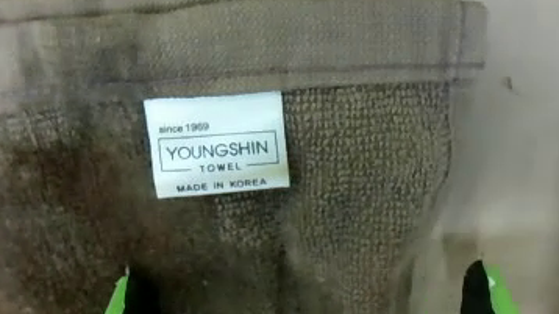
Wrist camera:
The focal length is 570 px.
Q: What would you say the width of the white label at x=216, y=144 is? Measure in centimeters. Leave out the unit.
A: 3.1
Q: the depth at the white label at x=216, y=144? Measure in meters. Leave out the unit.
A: 0.126
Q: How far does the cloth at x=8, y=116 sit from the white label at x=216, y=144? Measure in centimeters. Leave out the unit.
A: 5.2
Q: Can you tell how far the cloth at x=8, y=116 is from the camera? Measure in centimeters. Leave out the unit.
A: 12.7
